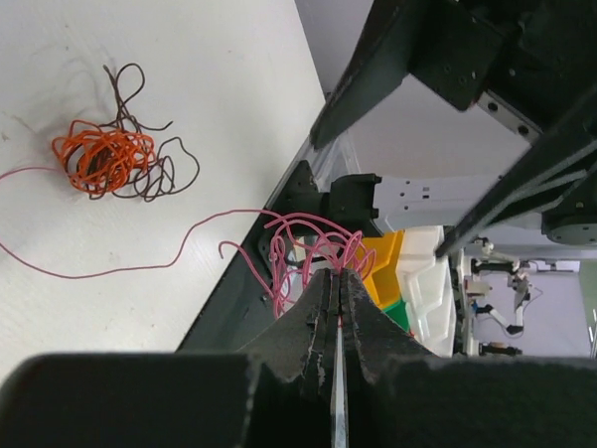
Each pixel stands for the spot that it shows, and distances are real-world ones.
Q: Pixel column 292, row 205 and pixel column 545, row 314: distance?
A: Just about 370.7 cm.
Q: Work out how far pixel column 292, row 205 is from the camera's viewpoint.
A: Pixel column 292, row 205 sits about 60.8 cm away.
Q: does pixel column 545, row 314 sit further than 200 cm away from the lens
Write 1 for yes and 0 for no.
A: 1
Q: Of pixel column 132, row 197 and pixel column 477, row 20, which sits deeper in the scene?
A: Pixel column 132, row 197 sits farther back.
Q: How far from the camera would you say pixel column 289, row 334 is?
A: The depth is 8.7 cm.
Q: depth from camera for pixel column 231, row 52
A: Pixel column 231, row 52 sits about 51.8 cm away.
